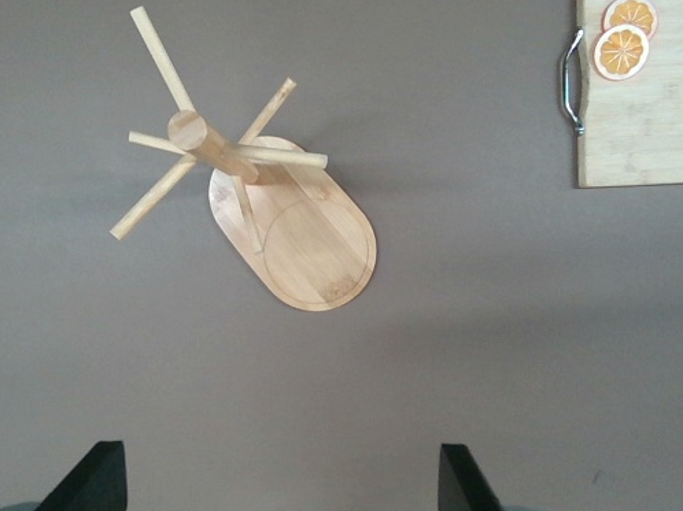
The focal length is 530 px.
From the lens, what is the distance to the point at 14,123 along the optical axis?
0.592 metres

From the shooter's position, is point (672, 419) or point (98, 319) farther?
point (672, 419)

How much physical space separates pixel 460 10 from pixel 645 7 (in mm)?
198

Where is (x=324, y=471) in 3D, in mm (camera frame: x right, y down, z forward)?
(-21, 263, 633)

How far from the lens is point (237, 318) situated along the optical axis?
61.7 cm

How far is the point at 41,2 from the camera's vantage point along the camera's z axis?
0.588 metres

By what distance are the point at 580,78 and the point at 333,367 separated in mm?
433

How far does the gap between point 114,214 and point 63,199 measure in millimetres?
61

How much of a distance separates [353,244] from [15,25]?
455mm

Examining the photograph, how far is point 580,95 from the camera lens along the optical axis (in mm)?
617

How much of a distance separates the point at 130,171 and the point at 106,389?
0.260 meters

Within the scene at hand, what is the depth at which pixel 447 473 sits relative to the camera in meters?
0.140

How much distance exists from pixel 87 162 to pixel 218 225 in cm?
16.7

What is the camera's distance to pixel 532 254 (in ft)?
2.071

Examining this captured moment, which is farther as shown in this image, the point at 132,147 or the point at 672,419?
the point at 672,419

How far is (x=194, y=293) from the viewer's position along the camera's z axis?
0.613 meters

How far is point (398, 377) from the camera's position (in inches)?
24.84

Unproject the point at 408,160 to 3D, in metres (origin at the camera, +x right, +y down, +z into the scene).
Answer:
(0.075, -0.108, 0.618)

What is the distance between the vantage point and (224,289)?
2.017ft

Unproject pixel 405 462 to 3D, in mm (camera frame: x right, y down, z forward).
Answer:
(77, 251, 637)
